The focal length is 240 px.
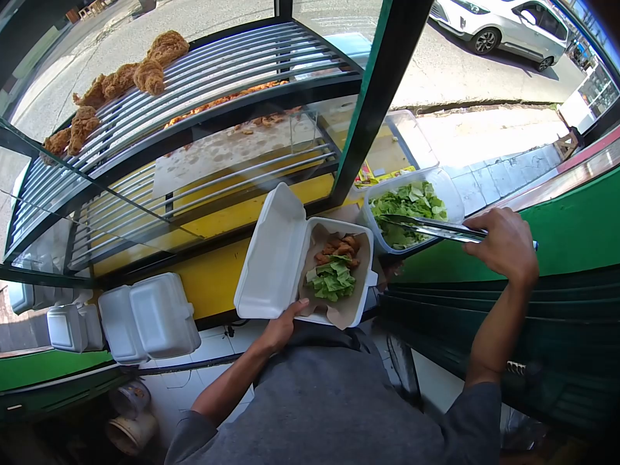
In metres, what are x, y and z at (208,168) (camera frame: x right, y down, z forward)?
(-0.197, -0.124, 0.421)

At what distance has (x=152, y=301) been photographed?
0.39 m

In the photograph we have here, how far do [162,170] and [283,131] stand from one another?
27.7 centimetres

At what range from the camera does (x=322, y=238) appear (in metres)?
0.46

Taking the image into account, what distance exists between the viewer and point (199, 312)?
18.43 inches

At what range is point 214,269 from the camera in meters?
0.51

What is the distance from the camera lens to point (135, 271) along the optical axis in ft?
1.43

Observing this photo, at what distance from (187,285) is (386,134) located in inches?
25.02

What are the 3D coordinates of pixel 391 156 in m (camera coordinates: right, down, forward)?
(0.218, -0.201, 0.587)

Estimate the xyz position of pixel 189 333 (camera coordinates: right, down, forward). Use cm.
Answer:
(-25.0, 21.6, 42.4)

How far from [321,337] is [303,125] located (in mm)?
436

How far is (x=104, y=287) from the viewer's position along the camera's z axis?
1.392 ft

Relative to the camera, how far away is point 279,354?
40.6 centimetres

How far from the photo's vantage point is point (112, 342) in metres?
0.37

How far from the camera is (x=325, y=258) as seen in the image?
43.5 cm
